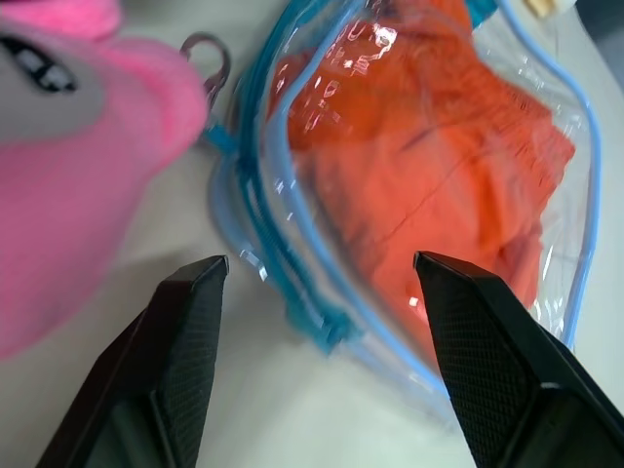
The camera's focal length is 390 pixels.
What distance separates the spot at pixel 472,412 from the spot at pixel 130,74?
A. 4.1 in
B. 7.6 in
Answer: A
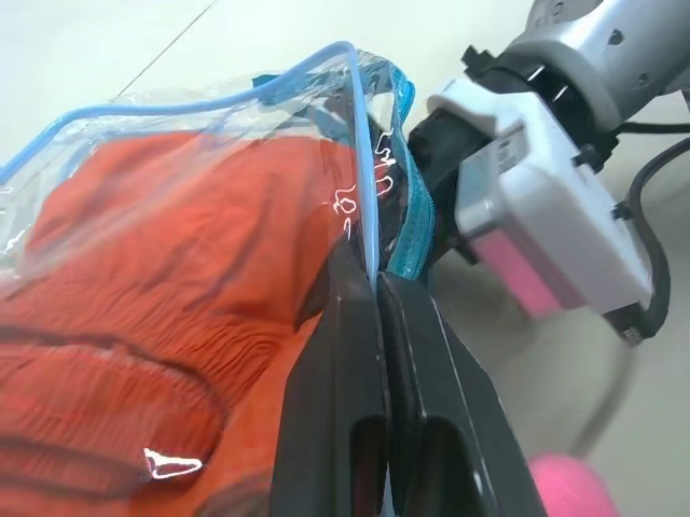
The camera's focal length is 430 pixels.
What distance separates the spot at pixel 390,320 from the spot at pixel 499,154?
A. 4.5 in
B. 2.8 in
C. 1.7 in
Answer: B
